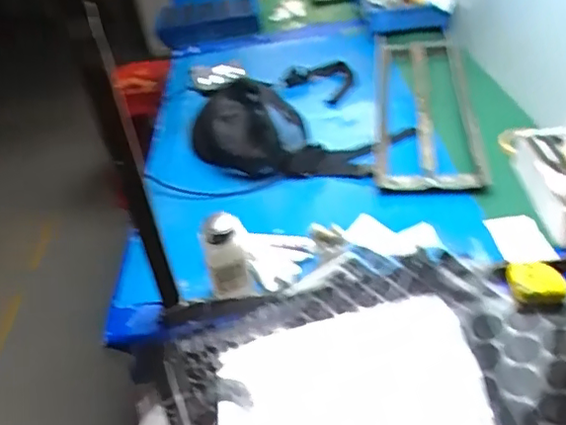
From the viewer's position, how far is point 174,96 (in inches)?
50.36

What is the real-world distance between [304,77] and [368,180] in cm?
54.8

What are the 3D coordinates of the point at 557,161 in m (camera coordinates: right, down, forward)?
(0.429, -0.079, 0.899)

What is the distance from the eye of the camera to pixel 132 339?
29.18 inches

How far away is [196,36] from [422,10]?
0.62 m

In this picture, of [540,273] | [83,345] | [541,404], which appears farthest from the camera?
[83,345]

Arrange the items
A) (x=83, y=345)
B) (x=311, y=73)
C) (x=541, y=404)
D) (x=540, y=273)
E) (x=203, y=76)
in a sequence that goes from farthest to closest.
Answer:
(x=83, y=345) → (x=311, y=73) → (x=203, y=76) → (x=540, y=273) → (x=541, y=404)

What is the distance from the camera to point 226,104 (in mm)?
1050

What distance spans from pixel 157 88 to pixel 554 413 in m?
1.81

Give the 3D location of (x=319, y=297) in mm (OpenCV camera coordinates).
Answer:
(47, 109, 744)

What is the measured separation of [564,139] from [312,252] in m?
0.46

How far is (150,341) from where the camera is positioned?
0.75m

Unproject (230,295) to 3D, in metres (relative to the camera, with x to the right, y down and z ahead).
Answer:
(-0.070, 0.110, 0.769)

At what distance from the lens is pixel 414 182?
948 mm

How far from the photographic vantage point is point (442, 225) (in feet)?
3.14

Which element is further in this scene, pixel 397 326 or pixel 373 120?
pixel 373 120

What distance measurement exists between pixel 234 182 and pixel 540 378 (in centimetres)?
57.9

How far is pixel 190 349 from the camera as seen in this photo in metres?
0.72

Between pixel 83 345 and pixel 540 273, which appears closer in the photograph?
pixel 540 273

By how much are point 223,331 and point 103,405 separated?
1332mm

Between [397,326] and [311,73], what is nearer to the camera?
[397,326]

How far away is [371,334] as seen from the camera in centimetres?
65.2

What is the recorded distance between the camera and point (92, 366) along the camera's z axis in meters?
1.78
